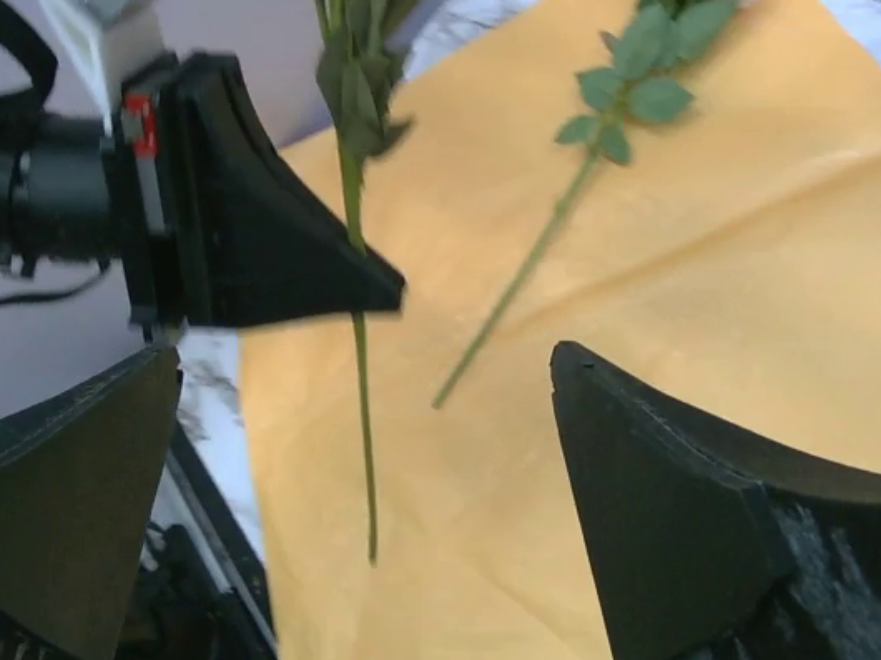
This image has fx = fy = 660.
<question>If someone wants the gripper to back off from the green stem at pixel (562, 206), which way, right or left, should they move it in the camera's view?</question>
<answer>Left</answer>
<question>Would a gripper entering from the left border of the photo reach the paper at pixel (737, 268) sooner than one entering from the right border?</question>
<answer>No</answer>
